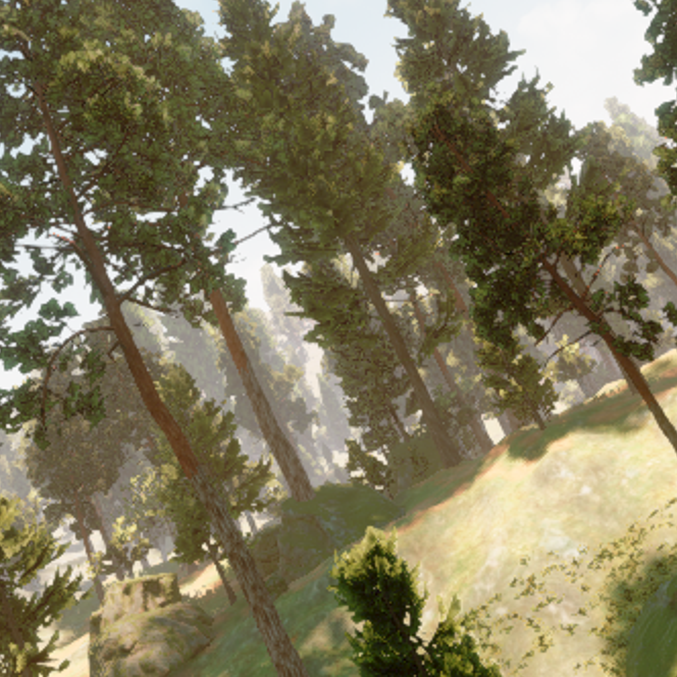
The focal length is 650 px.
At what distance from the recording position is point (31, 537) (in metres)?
42.5

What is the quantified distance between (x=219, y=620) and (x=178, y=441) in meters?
19.2

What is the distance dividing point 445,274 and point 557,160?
2133cm

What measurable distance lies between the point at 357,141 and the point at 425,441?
1189 inches

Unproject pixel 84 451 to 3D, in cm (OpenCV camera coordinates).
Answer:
(-2755, 1141, 7348)

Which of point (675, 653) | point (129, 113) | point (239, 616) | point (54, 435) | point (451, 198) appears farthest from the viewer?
point (54, 435)

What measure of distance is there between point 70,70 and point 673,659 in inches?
1705

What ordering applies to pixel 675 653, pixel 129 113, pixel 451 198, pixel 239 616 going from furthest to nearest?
1. pixel 239 616
2. pixel 129 113
3. pixel 451 198
4. pixel 675 653

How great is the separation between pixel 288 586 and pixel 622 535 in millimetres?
22831

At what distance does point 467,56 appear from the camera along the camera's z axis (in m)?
52.0

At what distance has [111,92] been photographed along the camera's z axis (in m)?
41.5

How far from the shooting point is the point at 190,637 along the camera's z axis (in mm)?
45621

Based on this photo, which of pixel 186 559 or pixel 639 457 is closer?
pixel 639 457

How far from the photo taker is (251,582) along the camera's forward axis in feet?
121

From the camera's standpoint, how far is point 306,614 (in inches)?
1692

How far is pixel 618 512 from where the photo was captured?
37.3 metres

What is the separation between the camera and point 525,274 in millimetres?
28705

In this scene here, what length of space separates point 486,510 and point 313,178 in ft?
95.6

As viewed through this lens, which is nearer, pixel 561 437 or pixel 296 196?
pixel 561 437

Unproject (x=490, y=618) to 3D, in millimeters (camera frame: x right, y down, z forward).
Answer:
(7520, 13462, 36210)

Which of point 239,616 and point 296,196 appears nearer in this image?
point 239,616

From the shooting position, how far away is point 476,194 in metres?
33.6

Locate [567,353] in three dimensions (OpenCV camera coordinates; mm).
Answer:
(24042, 907, 70876)
